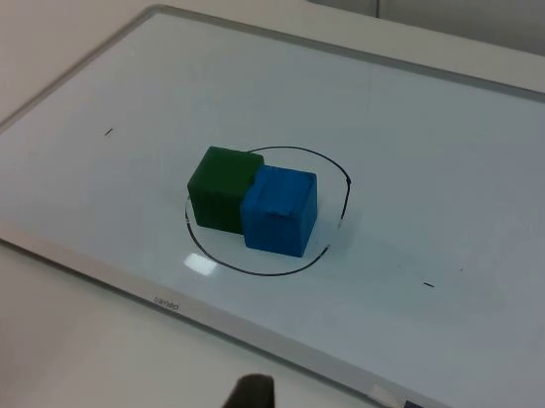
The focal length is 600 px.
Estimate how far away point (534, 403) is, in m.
0.398
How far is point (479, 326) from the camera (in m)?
0.438
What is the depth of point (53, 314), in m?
0.468
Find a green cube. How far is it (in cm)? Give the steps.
Position in the image: (220, 182)
Edge pixels: (209, 227), (232, 150)
Size in the image = √((232 - 209)² + (227 - 150)²) = 80 px
Actual size ≈ 6.7 cm
Depth = focal length · actual size / size in the image = 600 · 6.7 / 80 = 50.2 cm
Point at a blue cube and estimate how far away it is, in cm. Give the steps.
Position in the image: (277, 208)
Edge pixels: (271, 251), (286, 169)
Size in the image = √((286 - 271)² + (251 - 169)²) = 83 px
Actual size ≈ 6.7 cm
Depth = focal length · actual size / size in the image = 600 · 6.7 / 83 = 48.4 cm
